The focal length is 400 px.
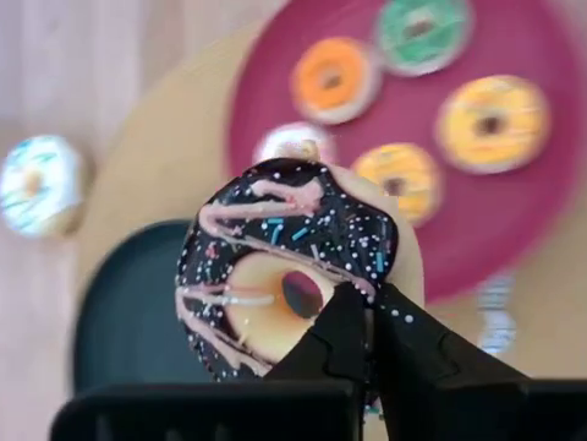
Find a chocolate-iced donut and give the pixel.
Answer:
[290,276]

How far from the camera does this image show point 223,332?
0.123 m

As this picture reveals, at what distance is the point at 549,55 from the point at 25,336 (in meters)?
0.458

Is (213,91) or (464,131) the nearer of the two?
(464,131)

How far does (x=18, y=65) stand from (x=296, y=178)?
0.402m

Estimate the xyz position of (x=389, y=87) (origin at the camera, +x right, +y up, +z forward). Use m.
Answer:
(0.058, 0.079, 0.233)

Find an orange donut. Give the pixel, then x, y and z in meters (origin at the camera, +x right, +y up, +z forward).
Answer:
[335, 80], at (0.026, 0.084, 0.237)

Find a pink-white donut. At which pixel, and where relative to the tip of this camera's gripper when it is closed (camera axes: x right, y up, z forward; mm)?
(294, 142), offset (-18, 70, 145)

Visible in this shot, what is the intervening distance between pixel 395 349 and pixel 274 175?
2.48 inches

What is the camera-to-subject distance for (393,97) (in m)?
0.233

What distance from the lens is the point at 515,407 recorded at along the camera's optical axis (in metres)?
0.034

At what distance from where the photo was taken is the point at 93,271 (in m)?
0.337

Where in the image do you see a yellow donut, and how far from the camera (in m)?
(491, 123), 0.206 m

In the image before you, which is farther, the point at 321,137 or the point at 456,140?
the point at 321,137

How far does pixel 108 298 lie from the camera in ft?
1.015

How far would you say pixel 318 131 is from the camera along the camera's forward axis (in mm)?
248

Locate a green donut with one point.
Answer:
[421,30]

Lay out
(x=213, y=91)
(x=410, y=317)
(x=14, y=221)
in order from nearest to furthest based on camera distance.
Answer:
(x=410, y=317) < (x=213, y=91) < (x=14, y=221)

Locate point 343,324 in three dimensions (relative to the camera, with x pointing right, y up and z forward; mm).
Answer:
(10, -21, 78)

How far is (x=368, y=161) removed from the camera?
0.768 feet

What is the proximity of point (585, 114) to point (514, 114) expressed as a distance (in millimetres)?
34

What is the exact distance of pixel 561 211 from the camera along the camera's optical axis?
0.193 meters
